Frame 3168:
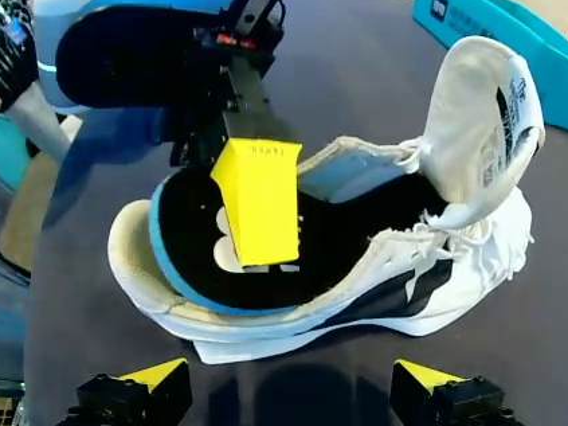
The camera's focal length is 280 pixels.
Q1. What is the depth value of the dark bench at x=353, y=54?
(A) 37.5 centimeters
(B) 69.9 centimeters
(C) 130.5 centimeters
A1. A

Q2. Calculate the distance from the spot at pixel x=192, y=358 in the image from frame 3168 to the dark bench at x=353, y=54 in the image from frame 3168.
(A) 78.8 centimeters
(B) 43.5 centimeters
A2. B

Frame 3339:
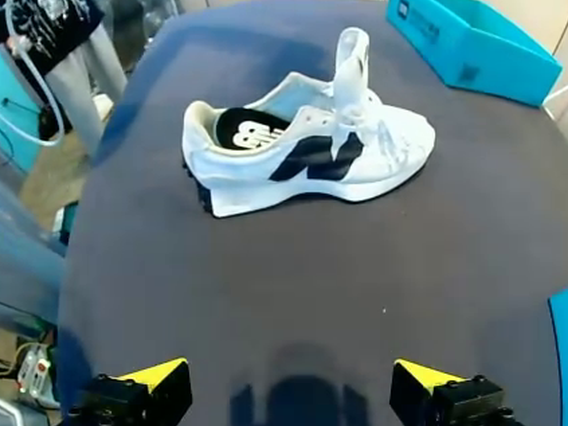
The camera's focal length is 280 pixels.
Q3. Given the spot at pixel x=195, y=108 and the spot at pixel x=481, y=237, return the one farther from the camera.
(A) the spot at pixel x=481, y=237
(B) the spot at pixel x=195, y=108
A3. A

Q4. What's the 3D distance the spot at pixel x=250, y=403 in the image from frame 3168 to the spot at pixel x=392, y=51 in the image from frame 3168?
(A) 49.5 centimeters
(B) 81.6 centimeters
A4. A

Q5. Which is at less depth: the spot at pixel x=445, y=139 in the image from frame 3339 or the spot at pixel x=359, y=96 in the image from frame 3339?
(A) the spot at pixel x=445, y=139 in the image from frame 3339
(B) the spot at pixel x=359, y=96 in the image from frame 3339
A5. B

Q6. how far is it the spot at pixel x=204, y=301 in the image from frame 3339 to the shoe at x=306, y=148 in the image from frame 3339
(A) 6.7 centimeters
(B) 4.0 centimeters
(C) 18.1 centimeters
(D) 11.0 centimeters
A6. C

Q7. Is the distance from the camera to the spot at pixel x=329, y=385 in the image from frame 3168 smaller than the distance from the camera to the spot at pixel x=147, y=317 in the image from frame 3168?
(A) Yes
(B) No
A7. A

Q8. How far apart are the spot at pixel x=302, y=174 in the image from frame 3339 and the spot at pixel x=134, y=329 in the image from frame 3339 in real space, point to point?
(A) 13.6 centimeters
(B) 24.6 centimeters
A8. B

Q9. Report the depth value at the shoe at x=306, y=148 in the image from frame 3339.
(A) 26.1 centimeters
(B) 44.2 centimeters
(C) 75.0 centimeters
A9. A

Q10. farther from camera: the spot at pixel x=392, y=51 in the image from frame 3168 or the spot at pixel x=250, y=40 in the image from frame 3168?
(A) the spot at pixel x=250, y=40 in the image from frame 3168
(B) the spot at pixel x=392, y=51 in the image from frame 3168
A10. B

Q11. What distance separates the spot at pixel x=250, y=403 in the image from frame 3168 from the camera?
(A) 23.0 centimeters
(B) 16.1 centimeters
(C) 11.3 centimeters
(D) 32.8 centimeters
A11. B

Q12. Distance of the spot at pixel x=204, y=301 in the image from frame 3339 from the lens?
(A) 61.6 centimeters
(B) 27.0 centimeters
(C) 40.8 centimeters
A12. B

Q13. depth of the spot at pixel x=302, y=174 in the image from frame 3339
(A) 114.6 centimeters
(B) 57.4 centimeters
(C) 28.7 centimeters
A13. C

